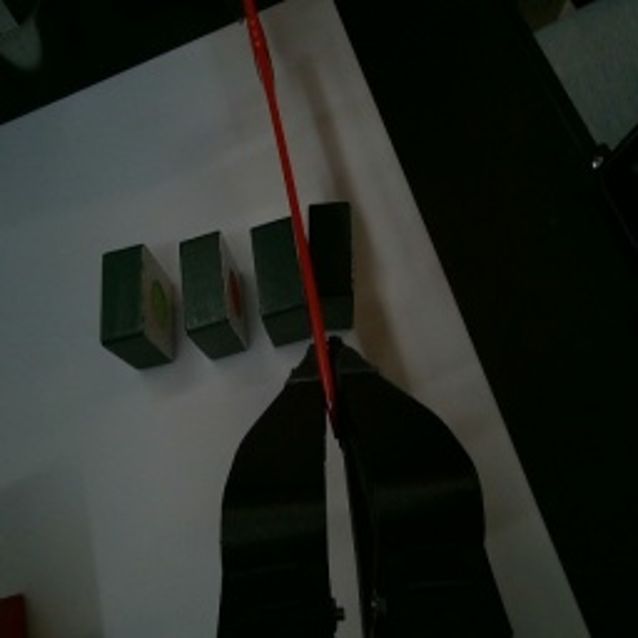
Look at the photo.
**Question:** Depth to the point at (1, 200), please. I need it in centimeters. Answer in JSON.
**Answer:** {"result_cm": 23.2}

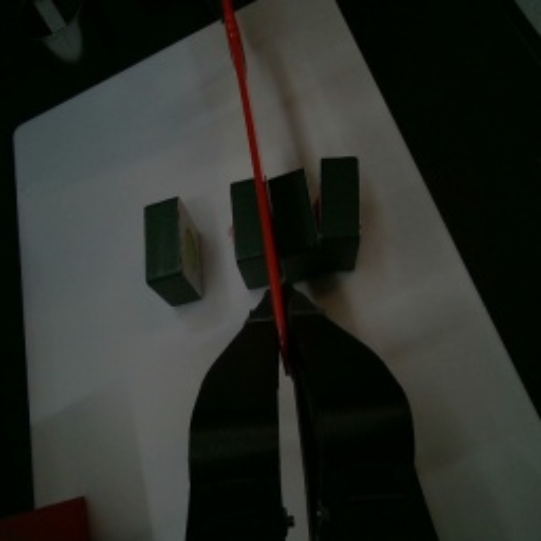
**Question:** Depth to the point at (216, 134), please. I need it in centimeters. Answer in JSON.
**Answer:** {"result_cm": 22.2}

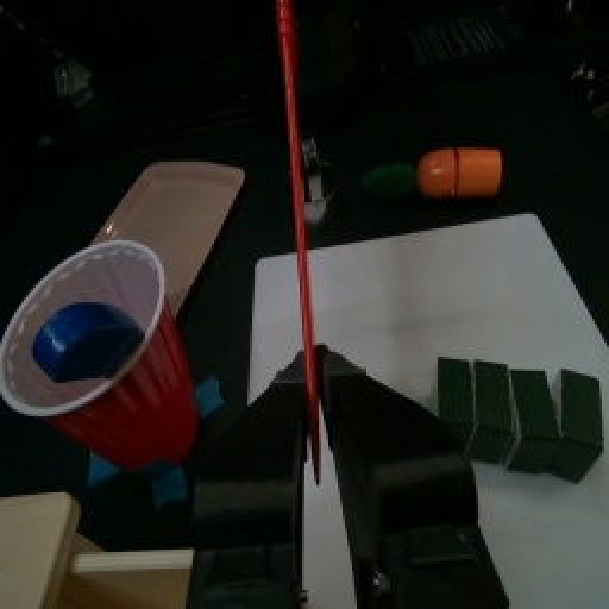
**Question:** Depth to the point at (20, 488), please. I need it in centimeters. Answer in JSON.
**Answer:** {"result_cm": 29.9}

